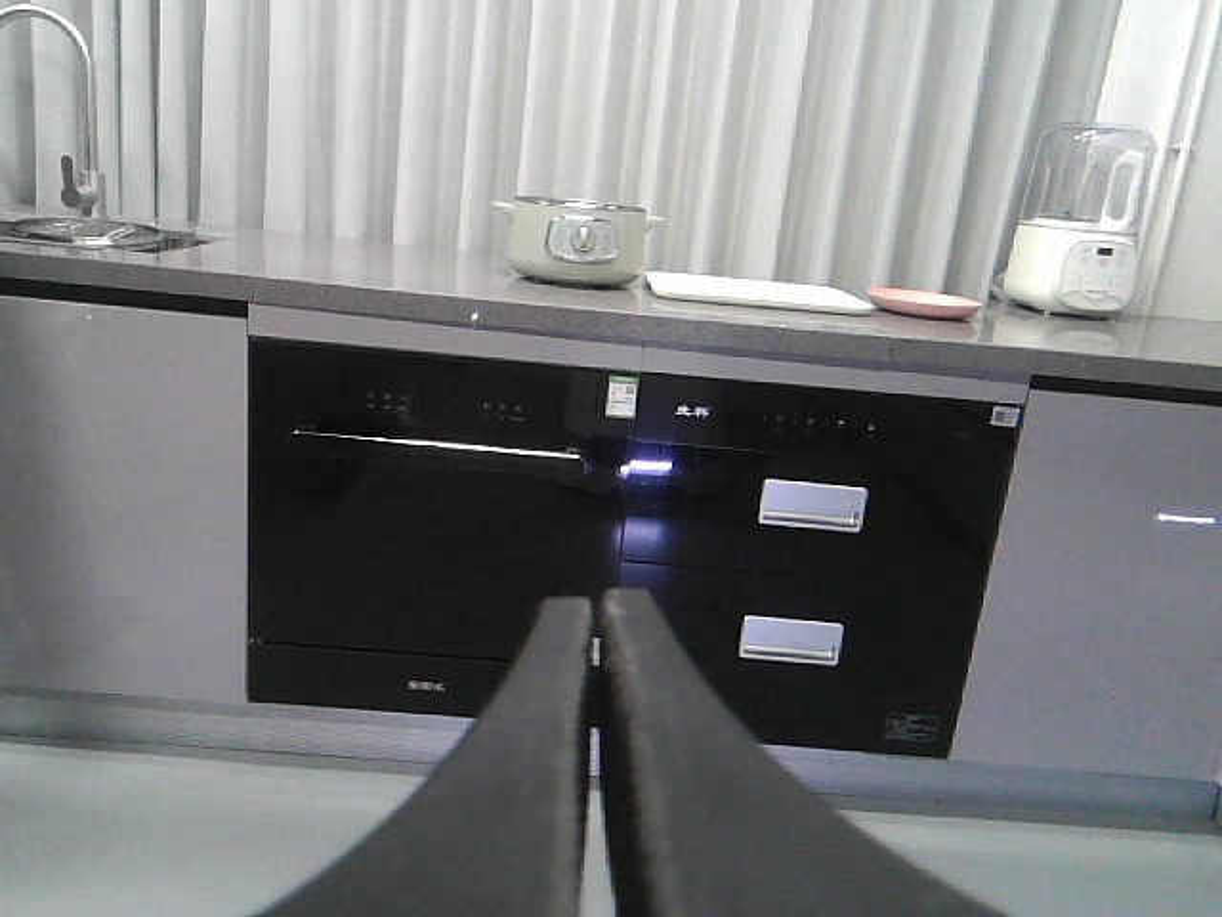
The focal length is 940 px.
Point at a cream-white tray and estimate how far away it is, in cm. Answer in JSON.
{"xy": [758, 291], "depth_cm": 172.5}
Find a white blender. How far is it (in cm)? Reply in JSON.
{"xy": [1083, 218], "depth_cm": 188.7}
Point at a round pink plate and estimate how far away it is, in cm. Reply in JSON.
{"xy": [927, 298], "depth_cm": 170.2}
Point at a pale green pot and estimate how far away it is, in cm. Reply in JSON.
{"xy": [577, 237], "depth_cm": 155.7}
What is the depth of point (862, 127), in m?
1.98
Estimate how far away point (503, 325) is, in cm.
141.3
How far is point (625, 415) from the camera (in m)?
1.46
